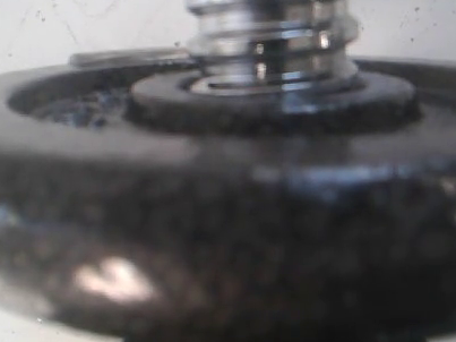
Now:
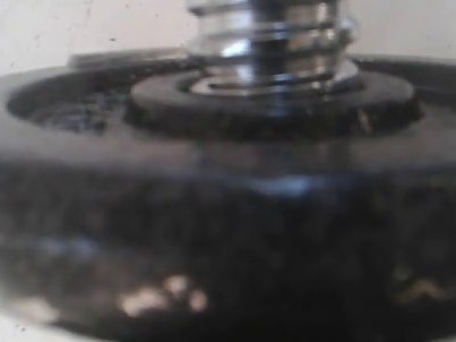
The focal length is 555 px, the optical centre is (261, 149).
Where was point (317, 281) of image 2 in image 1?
on the gripper
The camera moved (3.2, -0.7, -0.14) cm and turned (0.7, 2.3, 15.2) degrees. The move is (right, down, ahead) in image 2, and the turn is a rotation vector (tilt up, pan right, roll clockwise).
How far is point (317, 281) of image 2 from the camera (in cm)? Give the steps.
Same point in image 1: it moves with the camera, so can't triangulate
Estimated depth ≈ 6.0 cm
